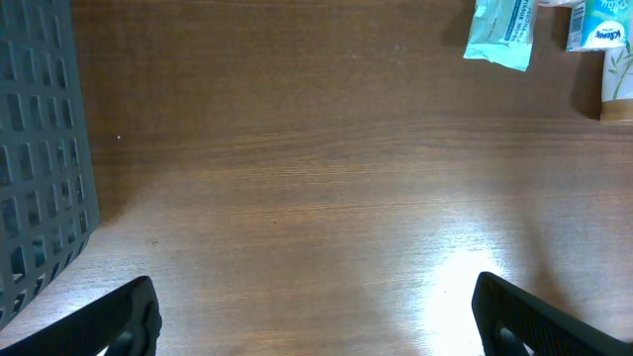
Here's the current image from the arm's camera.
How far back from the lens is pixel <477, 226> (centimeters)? Looks like 41.9 centimeters.
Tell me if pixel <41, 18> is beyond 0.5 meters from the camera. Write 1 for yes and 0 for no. 0
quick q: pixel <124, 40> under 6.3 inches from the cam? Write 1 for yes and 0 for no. 0
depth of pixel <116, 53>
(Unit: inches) 13.4 inches, roughly.
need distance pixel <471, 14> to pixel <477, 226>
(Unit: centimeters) It's about 26.1 centimeters.
